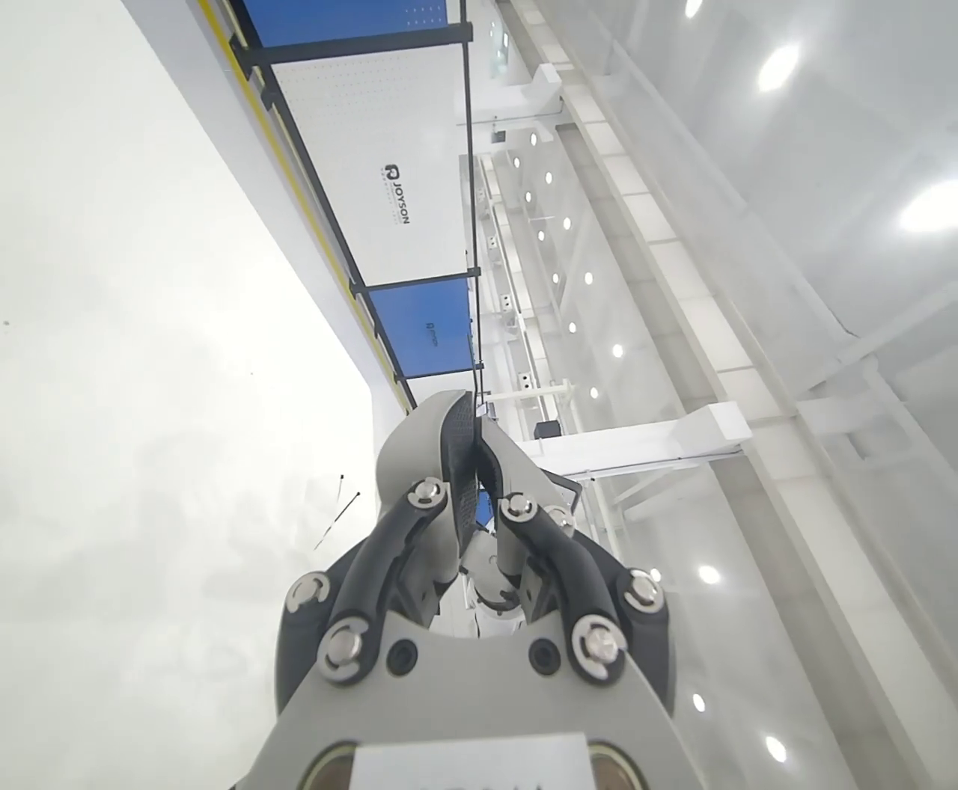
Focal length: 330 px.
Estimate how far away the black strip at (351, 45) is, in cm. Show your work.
Actual span ≈ 108.6 cm
Endpoints: (243, 57), (472, 32)
Span in pixels = √((472 − 243)² + (57 − 32)²) = 230 px
Depth = focal length × actual span ÷ span in pixels = 330 × 108.6 ÷ 230 = 155.8 cm
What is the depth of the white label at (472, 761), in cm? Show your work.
Actual span ≈ 3.4 cm
Endpoints: (354, 761), (589, 761)
Span in pixels = 589 − 354 = 235 px
Depth = focal length × actual span ÷ span in pixels = 330 × 3.4 ÷ 235 = 4.8 cm
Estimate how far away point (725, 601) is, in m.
3.367
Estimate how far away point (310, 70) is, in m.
1.610
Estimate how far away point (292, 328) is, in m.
0.478
